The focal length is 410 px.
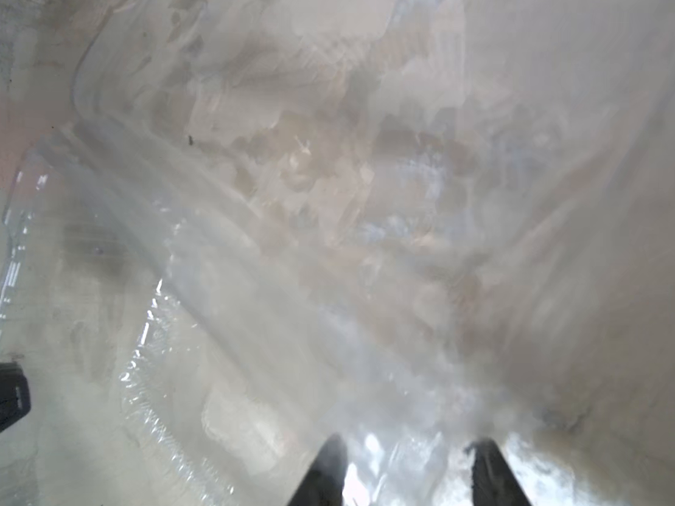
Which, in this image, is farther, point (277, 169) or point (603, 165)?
point (277, 169)

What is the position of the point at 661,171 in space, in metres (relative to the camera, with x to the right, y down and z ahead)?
(0.076, -0.018, 0.085)

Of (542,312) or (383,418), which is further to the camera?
(383,418)

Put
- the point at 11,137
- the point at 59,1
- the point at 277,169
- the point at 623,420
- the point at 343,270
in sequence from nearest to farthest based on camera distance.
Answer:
the point at 623,420 < the point at 343,270 < the point at 277,169 < the point at 59,1 < the point at 11,137

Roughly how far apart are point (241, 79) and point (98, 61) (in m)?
0.124

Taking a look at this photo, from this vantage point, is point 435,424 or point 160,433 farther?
point 160,433

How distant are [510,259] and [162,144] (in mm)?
174

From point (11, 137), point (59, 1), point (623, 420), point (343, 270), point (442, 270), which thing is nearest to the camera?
point (623, 420)

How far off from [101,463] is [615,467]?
0.247 m

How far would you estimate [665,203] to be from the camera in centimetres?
8.4

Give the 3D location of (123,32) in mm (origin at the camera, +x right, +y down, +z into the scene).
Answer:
(-110, -109, 237)

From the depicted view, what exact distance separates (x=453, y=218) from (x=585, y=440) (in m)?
0.065

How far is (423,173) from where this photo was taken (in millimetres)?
124

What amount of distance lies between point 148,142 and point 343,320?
141 mm

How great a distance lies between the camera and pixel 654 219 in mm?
86

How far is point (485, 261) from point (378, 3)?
0.290ft

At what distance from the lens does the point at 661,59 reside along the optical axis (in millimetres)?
85

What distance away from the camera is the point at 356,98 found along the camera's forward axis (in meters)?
0.141

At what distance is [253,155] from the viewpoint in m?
0.173

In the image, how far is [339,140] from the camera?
145 millimetres

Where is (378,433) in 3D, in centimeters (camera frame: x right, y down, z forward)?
(1.5, 5.6, 13.9)

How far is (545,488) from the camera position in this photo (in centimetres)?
10.3

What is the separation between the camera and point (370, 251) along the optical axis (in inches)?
5.39
